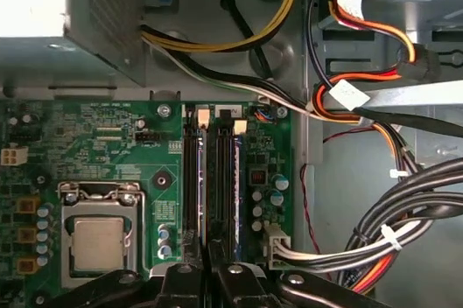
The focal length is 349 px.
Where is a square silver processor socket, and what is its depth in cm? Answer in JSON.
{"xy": [100, 241], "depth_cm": 20.9}
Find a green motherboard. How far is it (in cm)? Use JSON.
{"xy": [105, 141], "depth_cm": 21.6}
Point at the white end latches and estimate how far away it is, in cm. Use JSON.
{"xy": [202, 116], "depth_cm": 20.1}
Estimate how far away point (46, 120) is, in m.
0.216
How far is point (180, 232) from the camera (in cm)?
21.3
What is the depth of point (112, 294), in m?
0.095
